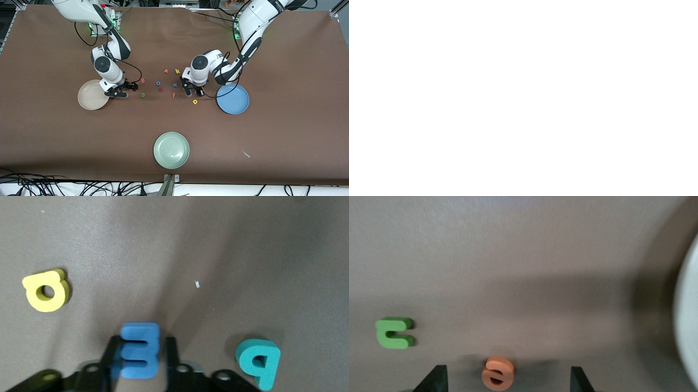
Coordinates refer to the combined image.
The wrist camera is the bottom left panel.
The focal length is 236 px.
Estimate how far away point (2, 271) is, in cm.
15.1
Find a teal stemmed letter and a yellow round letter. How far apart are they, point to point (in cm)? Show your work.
Teal stemmed letter: pixel (258, 361), depth ≈ 15.4 cm
Yellow round letter: pixel (46, 290), depth ≈ 15.2 cm
Gap in the image plane ≈ 14.6 cm
Depth gap = 15.4 - 15.2 = 0.2 cm
Total distance = √(gap in the image plane² + depth gap²) = √(14.6² + 0.2²) = 14.6 cm
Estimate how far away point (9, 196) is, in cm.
14.3
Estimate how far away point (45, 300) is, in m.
0.149
